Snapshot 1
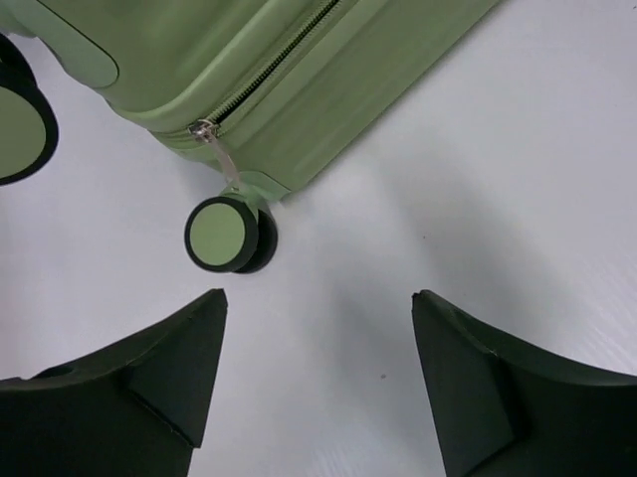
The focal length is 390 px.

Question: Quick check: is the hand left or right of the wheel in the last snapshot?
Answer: Right.

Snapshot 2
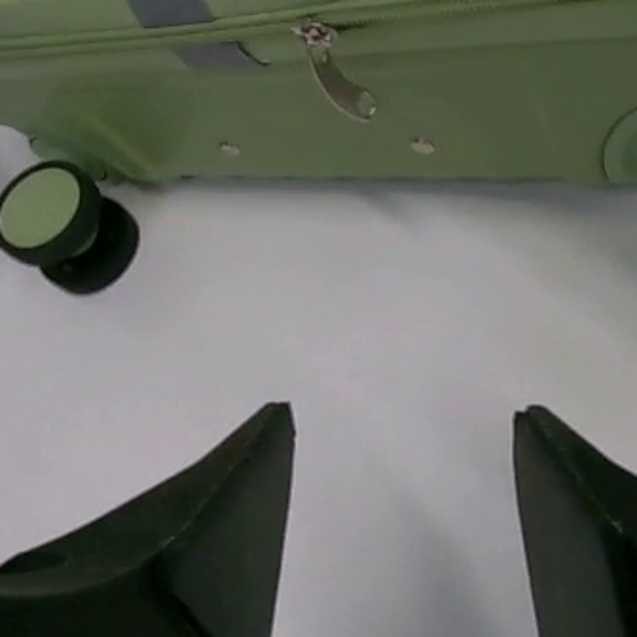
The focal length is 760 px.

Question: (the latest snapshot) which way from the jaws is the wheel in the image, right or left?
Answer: Left.

